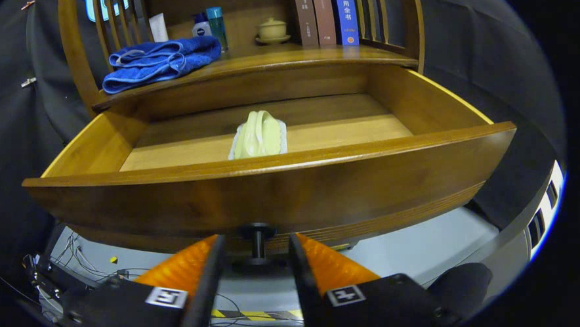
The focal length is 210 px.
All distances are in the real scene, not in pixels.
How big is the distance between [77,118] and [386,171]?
1.44 m

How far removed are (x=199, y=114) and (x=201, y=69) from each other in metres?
0.14

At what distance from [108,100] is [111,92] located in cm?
3.3

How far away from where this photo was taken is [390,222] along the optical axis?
0.16 m

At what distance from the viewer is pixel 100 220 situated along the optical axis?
0.12 metres

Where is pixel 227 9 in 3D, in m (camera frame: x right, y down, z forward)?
(-0.147, -0.477, 0.417)

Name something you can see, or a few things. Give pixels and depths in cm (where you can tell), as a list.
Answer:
- wooden drawer (266, 190): 11.6 cm
- countertop (305, 58): 26.5 cm
- pale yellow-green folded cloth (260, 134)
- lidded cup (272, 30): 41.2 cm
- blue towel (161, 62): 24.7 cm

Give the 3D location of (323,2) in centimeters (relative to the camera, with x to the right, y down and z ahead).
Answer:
(8.9, -37.5, 31.7)

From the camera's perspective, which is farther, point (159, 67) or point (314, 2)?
point (314, 2)

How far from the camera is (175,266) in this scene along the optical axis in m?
0.09

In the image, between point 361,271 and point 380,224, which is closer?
point 361,271

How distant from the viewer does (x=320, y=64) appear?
0.839ft

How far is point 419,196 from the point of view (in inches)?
5.77

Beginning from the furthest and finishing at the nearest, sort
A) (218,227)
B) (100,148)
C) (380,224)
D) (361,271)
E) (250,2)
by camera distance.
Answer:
1. (250,2)
2. (100,148)
3. (380,224)
4. (218,227)
5. (361,271)

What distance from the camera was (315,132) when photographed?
0.33 m

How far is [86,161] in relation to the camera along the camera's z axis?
0.20 m

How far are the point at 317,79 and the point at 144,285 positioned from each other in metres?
0.43

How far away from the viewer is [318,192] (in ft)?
0.41
